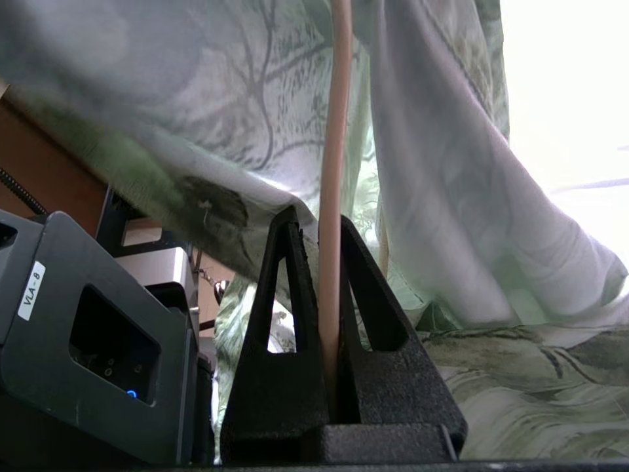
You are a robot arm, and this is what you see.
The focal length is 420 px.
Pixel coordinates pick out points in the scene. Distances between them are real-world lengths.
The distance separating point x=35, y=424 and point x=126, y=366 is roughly 178 mm.
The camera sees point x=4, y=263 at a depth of 248 mm.
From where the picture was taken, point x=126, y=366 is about 438 mm away.
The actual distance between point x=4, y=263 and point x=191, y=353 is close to 285 mm.
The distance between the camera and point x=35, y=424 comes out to 262 mm.
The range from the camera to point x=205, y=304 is 592 mm.
